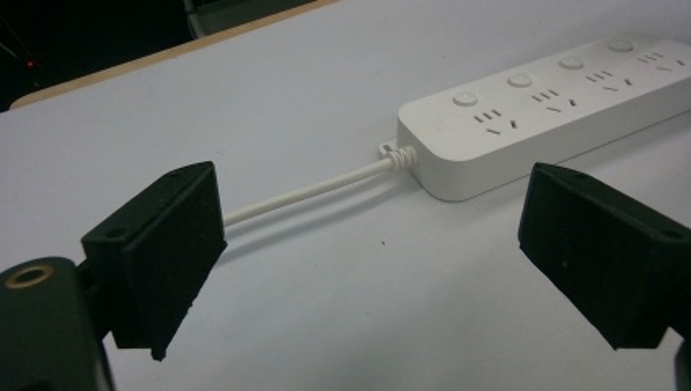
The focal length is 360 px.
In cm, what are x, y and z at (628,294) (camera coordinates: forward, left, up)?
(6.9, -5.6, -1.9)

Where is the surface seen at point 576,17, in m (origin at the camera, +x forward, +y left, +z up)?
(0.368, -0.241, 0.187)

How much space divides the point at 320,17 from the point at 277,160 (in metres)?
0.297

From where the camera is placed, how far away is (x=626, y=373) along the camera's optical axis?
0.445 ft

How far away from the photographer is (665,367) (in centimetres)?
13.5

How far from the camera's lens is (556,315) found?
0.155 meters

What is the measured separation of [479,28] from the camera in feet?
1.241

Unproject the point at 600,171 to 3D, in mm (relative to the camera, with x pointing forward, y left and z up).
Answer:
(211, -153, 14)

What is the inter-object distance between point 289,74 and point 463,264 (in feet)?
0.886

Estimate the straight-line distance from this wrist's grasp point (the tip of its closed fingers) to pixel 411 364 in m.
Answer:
0.080

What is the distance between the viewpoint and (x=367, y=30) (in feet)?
1.375

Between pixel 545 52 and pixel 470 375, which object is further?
pixel 545 52

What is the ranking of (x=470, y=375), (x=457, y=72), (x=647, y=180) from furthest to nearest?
(x=457, y=72), (x=647, y=180), (x=470, y=375)

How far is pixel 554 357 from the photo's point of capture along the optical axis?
14.3cm

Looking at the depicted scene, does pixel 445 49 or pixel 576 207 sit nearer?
pixel 576 207

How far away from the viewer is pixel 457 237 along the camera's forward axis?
0.192m

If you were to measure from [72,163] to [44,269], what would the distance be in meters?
0.299

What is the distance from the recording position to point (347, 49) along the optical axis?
0.386 metres

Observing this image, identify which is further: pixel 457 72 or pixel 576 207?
pixel 457 72

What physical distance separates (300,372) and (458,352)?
0.224ft

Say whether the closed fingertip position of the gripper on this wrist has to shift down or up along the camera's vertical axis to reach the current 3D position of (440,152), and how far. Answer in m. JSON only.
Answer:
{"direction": "up", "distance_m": 0.026}

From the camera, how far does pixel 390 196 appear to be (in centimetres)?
22.1

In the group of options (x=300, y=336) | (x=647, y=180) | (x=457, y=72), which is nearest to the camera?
(x=300, y=336)

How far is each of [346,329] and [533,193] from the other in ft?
0.350

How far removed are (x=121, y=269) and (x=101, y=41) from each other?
194.2cm

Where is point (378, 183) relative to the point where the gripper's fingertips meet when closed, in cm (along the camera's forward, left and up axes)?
(11.9, -1.2, 1.0)

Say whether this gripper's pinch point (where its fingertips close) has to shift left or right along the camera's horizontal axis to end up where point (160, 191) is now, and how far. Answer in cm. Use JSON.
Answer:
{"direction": "left", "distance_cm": 5.2}
